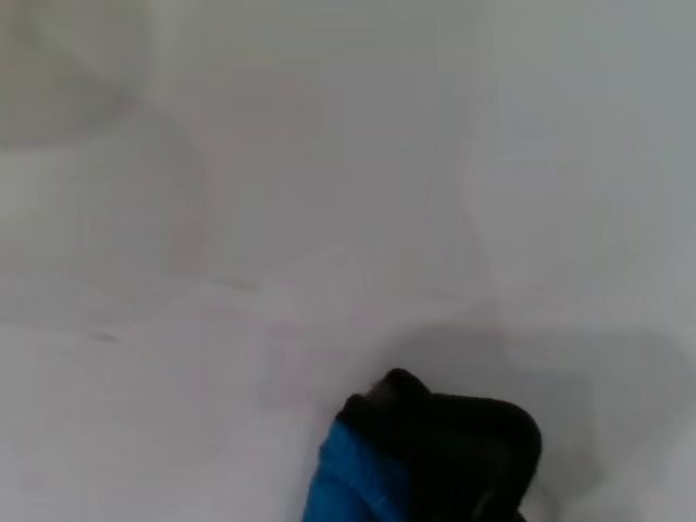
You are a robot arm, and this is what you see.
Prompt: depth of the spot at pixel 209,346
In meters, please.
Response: 0.201 m

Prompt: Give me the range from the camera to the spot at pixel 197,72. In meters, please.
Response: 0.219 m

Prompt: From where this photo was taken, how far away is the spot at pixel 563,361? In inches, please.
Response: 9.2 in

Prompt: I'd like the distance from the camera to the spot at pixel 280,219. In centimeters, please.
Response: 21.6 cm

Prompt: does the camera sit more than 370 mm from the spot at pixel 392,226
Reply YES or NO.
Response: NO

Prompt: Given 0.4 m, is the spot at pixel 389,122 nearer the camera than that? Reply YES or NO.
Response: YES

